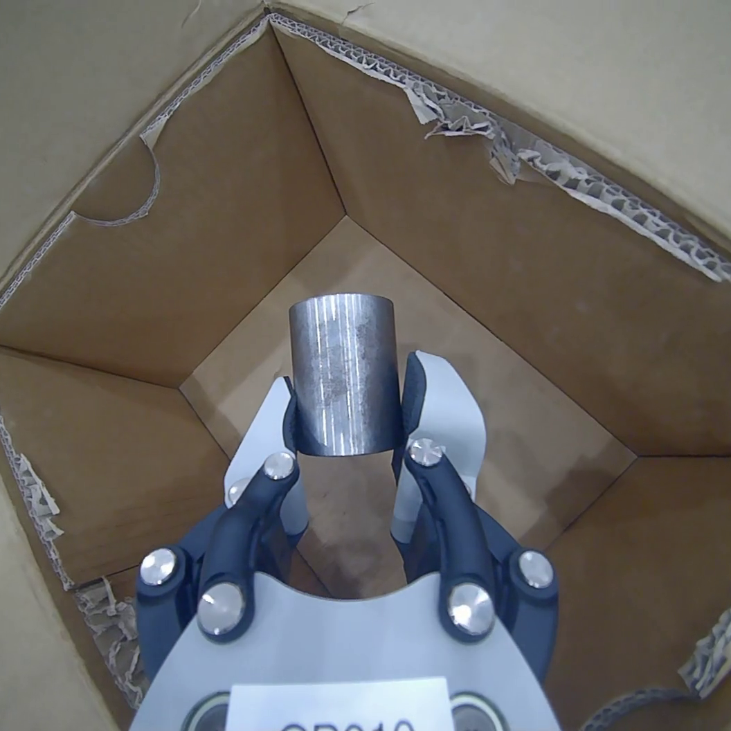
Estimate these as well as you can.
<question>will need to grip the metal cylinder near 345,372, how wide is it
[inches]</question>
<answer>1.4 inches wide.</answer>
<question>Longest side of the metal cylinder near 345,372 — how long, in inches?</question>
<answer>It's about 2.0 inches long.</answer>
